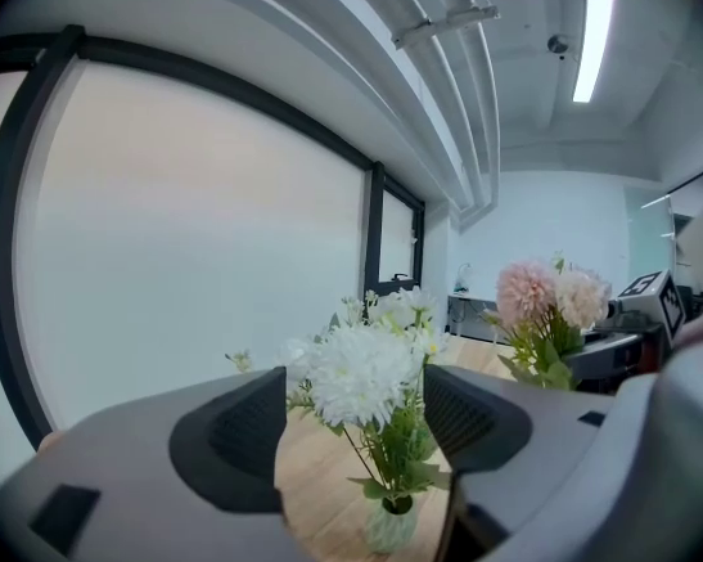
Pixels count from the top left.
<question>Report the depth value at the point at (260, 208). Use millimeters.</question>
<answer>Approximately 737 millimeters</answer>
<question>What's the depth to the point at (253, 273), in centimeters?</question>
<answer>Approximately 75.4 centimeters</answer>
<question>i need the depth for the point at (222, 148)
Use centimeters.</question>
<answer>Approximately 56.9 centimeters</answer>
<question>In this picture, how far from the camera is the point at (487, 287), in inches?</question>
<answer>Approximately 89.5 inches</answer>
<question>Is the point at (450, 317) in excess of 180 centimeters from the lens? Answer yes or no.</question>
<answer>Yes</answer>
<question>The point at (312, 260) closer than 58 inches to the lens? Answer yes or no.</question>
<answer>Yes</answer>
